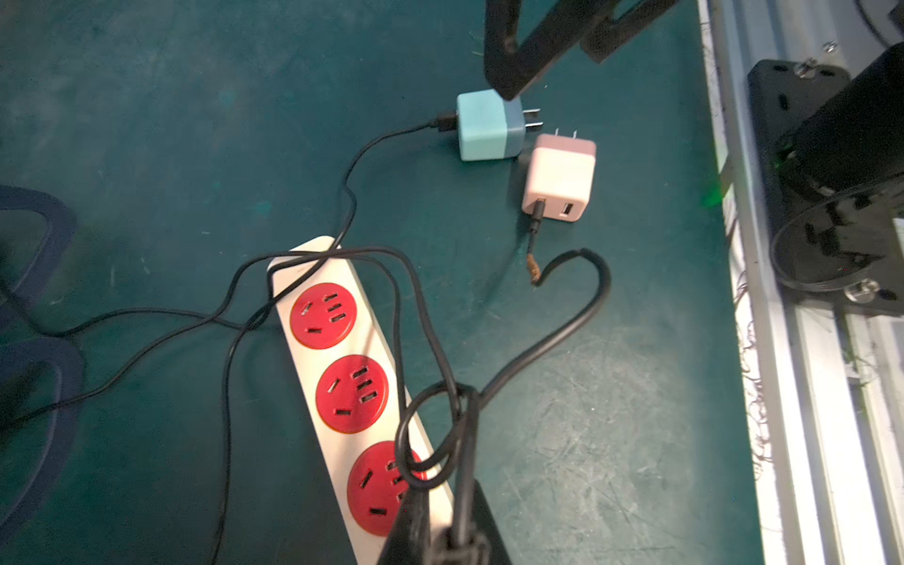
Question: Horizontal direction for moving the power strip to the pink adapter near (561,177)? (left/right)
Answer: right

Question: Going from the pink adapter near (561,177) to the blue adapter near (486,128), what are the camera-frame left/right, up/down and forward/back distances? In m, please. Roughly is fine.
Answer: 0.05 to the left, 0.04 up and 0.01 forward

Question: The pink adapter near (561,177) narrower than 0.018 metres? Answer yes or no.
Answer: No.

